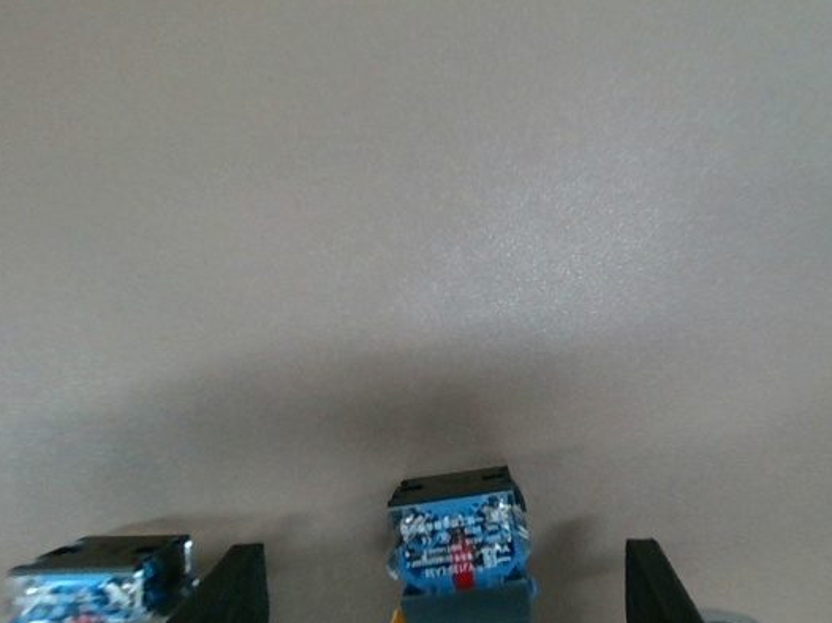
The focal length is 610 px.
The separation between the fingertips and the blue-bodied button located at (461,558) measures 7 millimetres.
